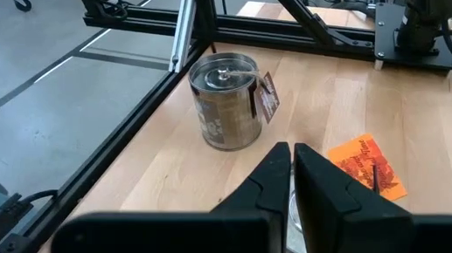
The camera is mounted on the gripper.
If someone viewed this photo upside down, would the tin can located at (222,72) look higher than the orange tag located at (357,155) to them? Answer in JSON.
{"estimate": "no"}

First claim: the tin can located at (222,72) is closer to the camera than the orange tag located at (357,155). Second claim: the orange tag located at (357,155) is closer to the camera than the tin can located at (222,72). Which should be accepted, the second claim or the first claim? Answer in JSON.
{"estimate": "the second claim"}

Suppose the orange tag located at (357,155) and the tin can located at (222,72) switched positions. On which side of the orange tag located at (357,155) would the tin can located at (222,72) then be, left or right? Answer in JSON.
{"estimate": "right"}

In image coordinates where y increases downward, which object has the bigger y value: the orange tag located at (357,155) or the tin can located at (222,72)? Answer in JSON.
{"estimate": "the orange tag"}

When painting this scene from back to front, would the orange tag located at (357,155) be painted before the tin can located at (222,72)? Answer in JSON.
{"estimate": "no"}

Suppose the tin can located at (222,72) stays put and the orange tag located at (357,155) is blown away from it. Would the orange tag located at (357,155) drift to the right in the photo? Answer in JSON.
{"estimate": "yes"}

